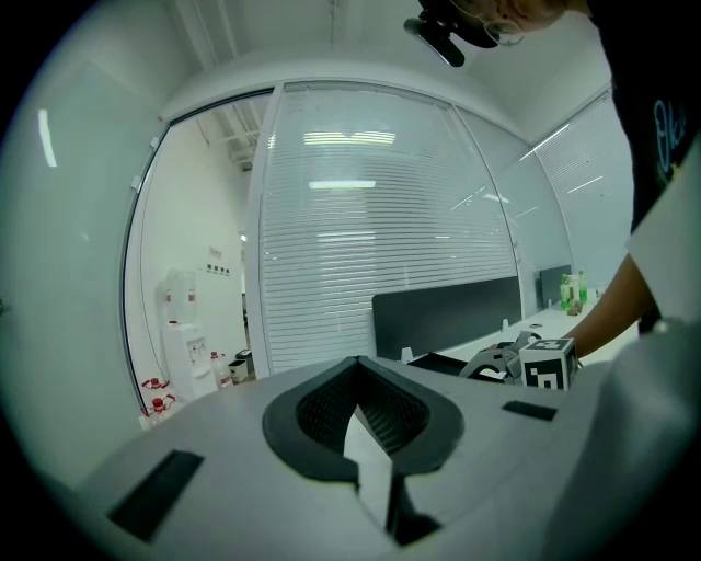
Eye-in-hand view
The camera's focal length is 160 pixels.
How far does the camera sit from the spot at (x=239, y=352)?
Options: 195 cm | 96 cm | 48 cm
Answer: 195 cm
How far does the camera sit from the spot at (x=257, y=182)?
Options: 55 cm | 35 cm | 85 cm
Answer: 55 cm
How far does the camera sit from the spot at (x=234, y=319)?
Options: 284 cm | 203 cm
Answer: 203 cm
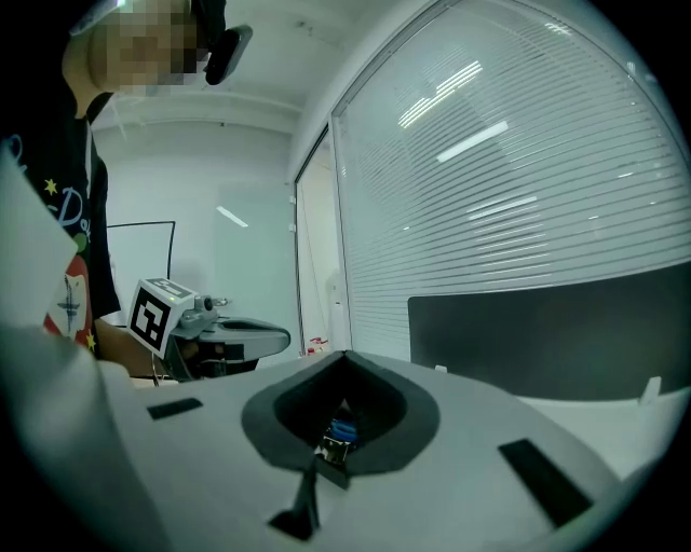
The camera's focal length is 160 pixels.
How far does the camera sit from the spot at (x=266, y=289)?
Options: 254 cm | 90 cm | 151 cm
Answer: 151 cm
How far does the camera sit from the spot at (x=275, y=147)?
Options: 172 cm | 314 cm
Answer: 172 cm
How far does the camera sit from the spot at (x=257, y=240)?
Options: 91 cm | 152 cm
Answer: 152 cm
